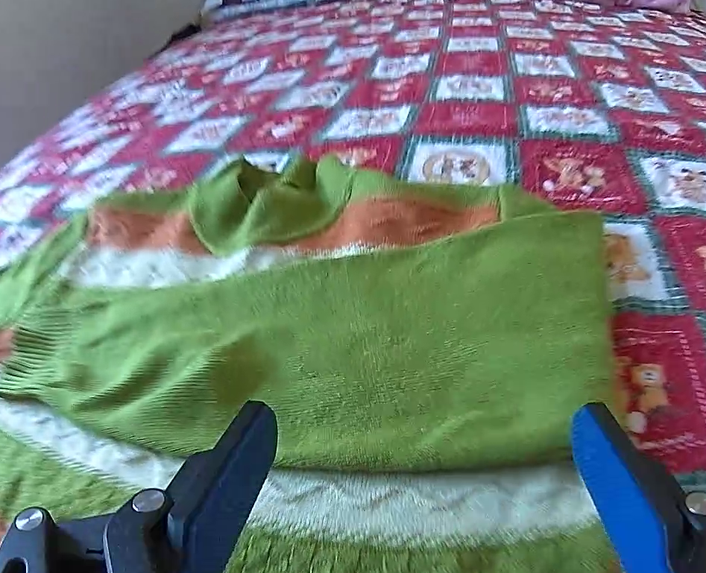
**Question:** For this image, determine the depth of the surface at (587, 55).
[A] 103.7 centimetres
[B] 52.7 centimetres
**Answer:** [B]

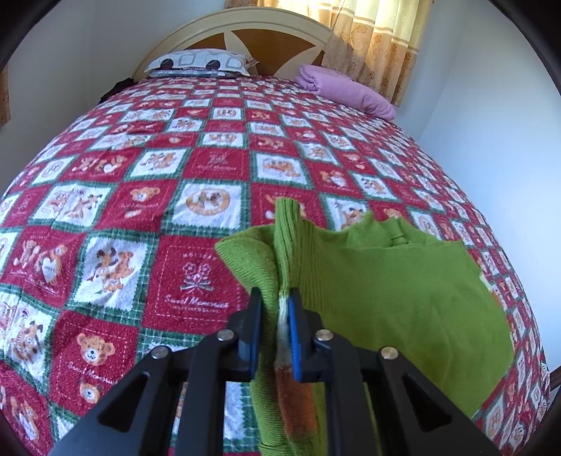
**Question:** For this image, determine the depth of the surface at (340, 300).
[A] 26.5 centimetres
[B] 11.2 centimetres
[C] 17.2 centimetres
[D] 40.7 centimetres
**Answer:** [C]

